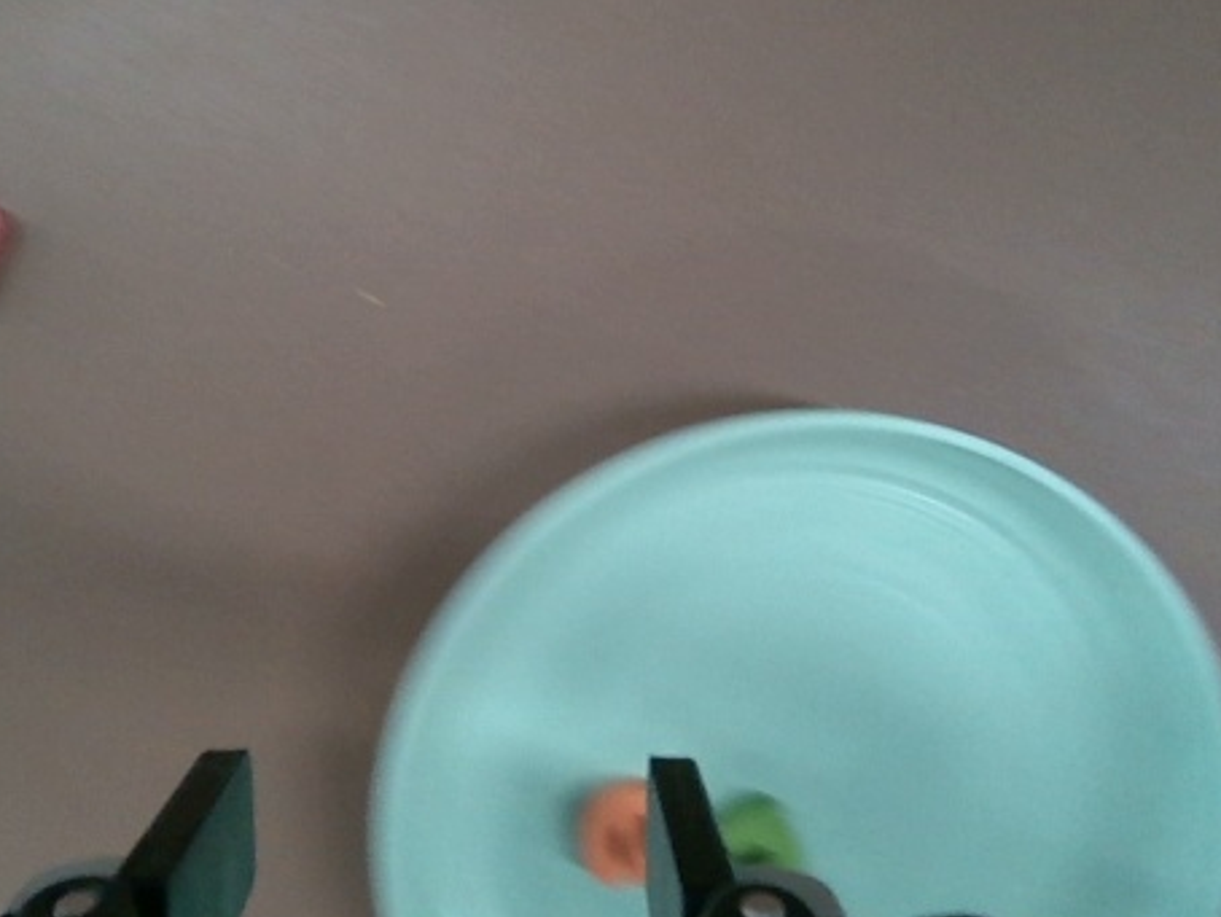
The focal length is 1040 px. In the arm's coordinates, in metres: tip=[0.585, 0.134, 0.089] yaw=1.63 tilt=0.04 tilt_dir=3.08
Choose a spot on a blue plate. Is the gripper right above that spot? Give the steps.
Blue plate: at (896, 633)
Where the gripper would land: (470, 668)
Offset right in the image ~ 0.101 m
Offset up in the image ~ 0.002 m
Image right, in the arm's axes = (cos(yaw), sin(yaw)) = (cos(1.63), sin(1.63)) = (-0.059, 0.998)
Image up, in the arm's axes = (-sin(yaw), cos(yaw)) = (-0.998, -0.059)
Move = offset right * image right + offset up * image up = 0.101 * (-0.059, 0.998) + 0.002 * (-0.998, -0.059) = (-0.008, 0.101) m
New position = tip + move = (0.585, 0.134) + (-0.008, 0.101) = (0.577, 0.235) m
Distance to move = sqrt((-0.008)**2 + 0.101**2) = 0.101 m
Lined up (within 0.02 m)? 0.101 >= 0.02, so no
